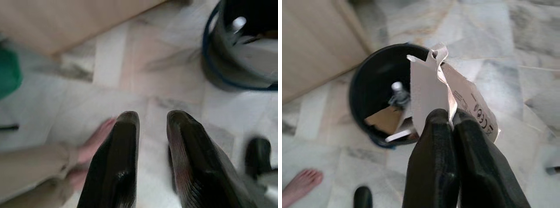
**How far is it from the surface at (321,102) over to the surface at (551,96)?**
Best guess: 1062 millimeters.

**Would you say the surface at (445,25) sits under 430 millimeters away from the camera?**
No

**What depth would a depth sensor at the camera report for the surface at (360,182)?**
722 millimeters or so.

**Tell me the distance from the camera to the surface at (531,115).**
It's roughly 766 millimeters from the lens.

**I want to know how far the surface at (520,178) is from the camera.**
701 millimeters, roughly.

**Depth of the surface at (321,102) from the viewer?**
Roughly 846 millimeters.

**Is the surface at (539,74) less than 2000 millimeters away from where the picture was taken?**
Yes

